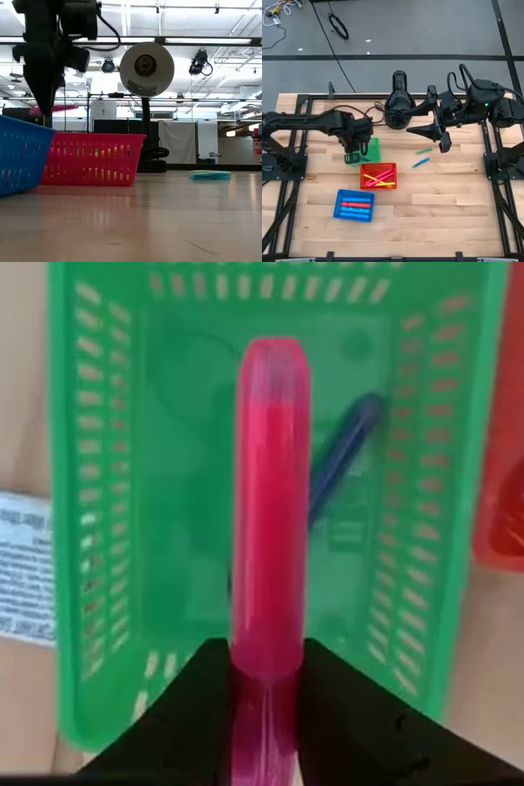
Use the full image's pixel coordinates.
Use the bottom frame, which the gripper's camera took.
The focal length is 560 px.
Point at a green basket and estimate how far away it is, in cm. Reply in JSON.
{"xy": [97, 516], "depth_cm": 17.6}
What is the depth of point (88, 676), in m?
0.177
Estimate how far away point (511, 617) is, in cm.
21.4
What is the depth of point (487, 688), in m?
0.221
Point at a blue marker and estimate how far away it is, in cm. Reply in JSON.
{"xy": [345, 447], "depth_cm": 19.5}
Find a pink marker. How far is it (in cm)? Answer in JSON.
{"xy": [266, 568], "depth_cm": 9.0}
